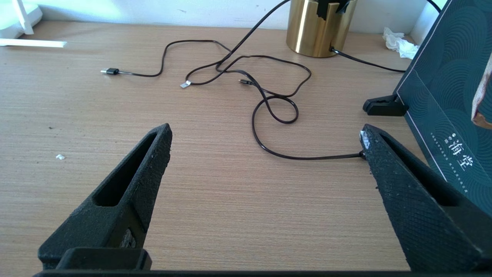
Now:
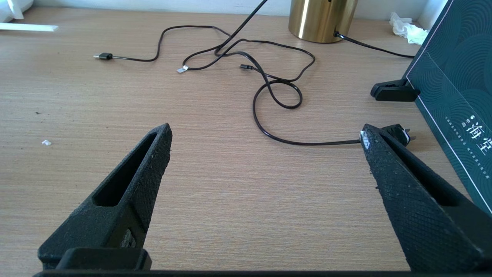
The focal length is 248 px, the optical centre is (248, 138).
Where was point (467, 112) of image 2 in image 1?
[449, 129]
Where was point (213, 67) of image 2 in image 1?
[214, 82]
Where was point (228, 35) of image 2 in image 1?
[228, 50]
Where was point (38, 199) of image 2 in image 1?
[54, 210]
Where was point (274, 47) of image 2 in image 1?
[272, 62]
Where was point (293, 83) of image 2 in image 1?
[289, 98]
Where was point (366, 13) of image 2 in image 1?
[361, 26]
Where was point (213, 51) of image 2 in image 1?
[214, 66]
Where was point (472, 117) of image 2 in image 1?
[453, 134]
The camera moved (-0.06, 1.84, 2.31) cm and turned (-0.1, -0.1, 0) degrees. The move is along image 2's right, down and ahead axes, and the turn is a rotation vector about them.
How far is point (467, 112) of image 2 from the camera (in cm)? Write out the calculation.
Match in image 1: (449, 129)
Lens distortion: small
Without the rotation = (449, 129) rotated by (0.1, 0.1, 0) degrees = (450, 129)
Parallax in x = 450 − 467 = -17 px
Pixels from centre = 450 − 248 = 202 px
Depth = (focal length × move right − pixels from centre × move ahead) / parallax = (248 × (-0.06) − 202 × 2.31) / (-17) = (-14.88 − 466.62) / (-17) = -481.5 / (-17) = 28.3 cm
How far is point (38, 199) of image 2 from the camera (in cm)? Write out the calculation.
Match in image 1: (54, 210)
Lens distortion: small
Without the rotation = (54, 210) rotated by (0.1, 0.1, 0) degrees = (55, 209)
Parallax in x = 55 − 38 = 17 px
Pixels from centre = 55 − 248 = -193 px
Depth = (focal length × move right − pixels from centre × move ahead) / parallax = (248 × (-0.06) − (-193) × 2.31) / 17 = (-14.88 − (-445.83)) / 17 = 430.95 / 17 = 25.3 cm
